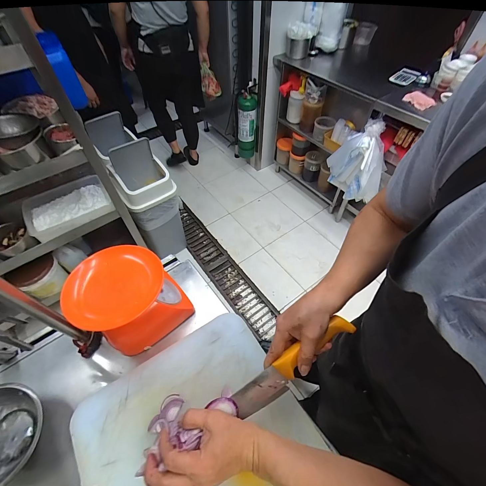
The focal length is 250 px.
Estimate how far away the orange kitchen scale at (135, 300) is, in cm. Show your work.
Opposite edges: (71, 324), (159, 258)
Physical span ≈ 21.2 cm
Span in pixels = √((159 - 71)² + (324 - 258)²) = 110 px
Distance from the camera = focal length × physical span / span in pixels = 250 × 21.2 / 110 = 48.2 cm
